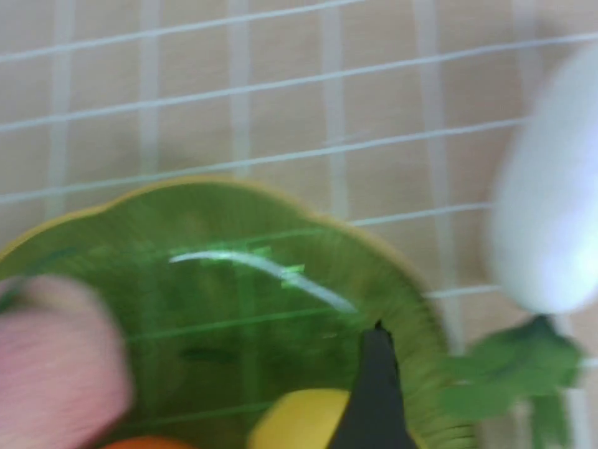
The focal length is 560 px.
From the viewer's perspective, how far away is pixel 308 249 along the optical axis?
24.5 centimetres

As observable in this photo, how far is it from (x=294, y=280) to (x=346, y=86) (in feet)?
0.344

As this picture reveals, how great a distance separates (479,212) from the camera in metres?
0.268

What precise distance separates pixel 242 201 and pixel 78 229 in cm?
7.2

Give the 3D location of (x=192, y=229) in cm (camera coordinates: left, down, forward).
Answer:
(4.6, 0.2, 24.4)

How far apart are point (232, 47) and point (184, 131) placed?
51 mm

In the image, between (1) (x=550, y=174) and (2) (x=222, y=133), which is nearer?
(1) (x=550, y=174)

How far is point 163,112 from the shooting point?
0.959ft

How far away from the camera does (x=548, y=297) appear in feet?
0.661

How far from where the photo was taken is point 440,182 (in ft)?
0.896

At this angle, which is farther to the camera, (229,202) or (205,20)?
(205,20)

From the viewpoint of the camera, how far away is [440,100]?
281 mm

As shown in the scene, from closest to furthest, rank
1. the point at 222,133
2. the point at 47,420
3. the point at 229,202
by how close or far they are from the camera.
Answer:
the point at 47,420
the point at 229,202
the point at 222,133

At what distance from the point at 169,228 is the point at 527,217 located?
0.144m

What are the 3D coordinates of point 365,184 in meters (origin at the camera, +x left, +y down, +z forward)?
(-0.033, -0.020, 0.276)

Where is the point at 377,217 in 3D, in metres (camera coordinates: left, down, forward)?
(-0.038, -0.003, 0.272)

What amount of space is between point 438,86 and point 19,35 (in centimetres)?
22.7

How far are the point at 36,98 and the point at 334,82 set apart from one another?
0.519 feet

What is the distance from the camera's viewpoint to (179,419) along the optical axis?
251mm

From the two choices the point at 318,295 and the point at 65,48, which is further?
the point at 65,48

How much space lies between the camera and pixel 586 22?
28.0cm

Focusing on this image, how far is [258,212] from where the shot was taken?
24.5 centimetres

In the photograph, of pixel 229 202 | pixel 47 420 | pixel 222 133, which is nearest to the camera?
pixel 47 420
